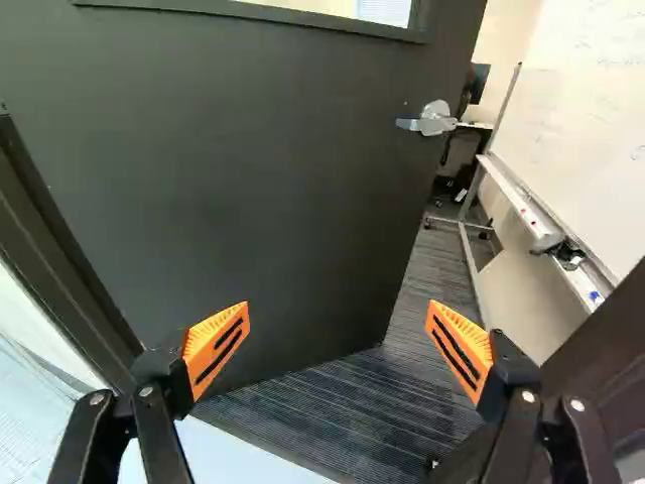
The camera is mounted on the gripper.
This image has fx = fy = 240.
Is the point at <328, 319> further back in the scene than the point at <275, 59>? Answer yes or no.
yes
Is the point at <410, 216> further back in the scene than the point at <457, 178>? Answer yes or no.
no
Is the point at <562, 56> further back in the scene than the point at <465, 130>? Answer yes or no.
no
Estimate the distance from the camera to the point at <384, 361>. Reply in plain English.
The camera is 113.5 cm from the point at <384, 361>.
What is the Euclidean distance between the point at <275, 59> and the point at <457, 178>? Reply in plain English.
It comes to 282.9 cm.
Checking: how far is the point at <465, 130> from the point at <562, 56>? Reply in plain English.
Somewhere around 164.1 cm.
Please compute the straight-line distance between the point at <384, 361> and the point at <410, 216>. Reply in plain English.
Around 73.0 cm, point to point.
